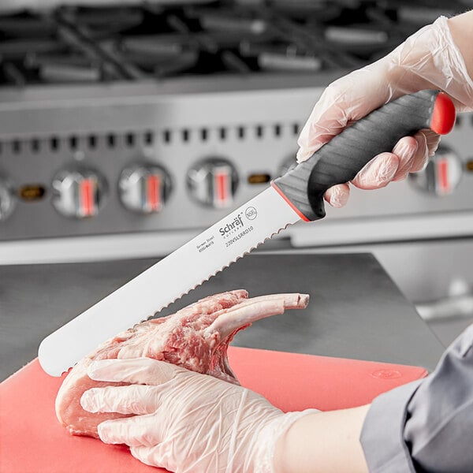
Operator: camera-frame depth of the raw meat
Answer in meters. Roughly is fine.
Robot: That's 1.1m.
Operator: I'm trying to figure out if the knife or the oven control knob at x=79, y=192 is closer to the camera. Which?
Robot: The knife is closest.
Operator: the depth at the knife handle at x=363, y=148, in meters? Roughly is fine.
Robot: The camera is 1.1m from the knife handle at x=363, y=148.
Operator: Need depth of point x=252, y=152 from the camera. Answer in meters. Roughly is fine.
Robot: Depth: 1.6m.
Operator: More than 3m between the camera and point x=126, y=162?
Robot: No
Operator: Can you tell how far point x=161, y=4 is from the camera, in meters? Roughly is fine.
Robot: Around 1.8m.
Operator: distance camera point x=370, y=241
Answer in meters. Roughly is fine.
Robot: 1.6m, roughly.
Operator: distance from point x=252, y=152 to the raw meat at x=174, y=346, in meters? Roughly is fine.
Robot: It's about 0.5m.
